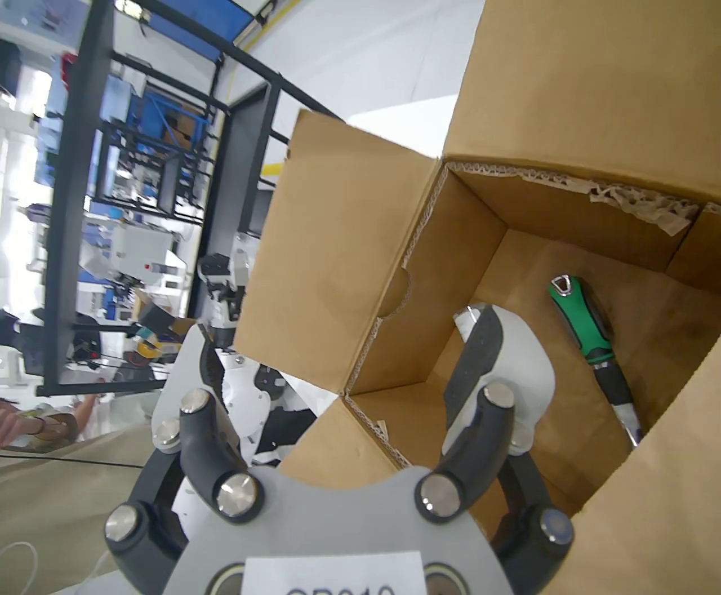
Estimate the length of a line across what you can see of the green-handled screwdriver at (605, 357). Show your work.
True size ~ 14.0 cm
Edges: (561, 275), (638, 417)
Size in the image = sqrt((638 - 561)**2 + (417 - 275)**2) = 162 px
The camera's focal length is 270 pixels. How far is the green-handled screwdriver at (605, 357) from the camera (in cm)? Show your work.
Distance from the camera = focal length * true size / size in the image = 270 * 14.0 / 162 = 23.3 cm
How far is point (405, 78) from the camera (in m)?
1.255
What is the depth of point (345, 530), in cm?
6.0
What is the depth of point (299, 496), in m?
0.064
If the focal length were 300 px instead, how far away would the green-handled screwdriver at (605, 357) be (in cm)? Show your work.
Distance from the camera = focal length * true size / size in the image = 300 * 14.0 / 162 = 25.9 cm
